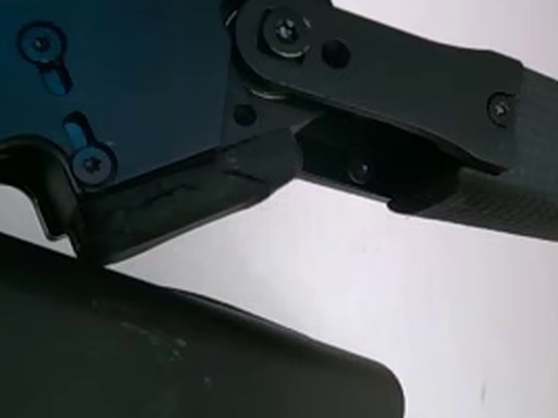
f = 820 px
[request] Does the surface at (396, 53) lie beyond 4 cm of the camera? Answer yes or no.
[reply] yes
[request] Depth estimate for the surface at (24, 387), please.
[reply] The distance from the camera to the surface at (24, 387) is 6.3 cm.
[request] Is the surface at (260, 224) farther from the camera than the surface at (151, 105)? Answer yes or no.
[reply] yes
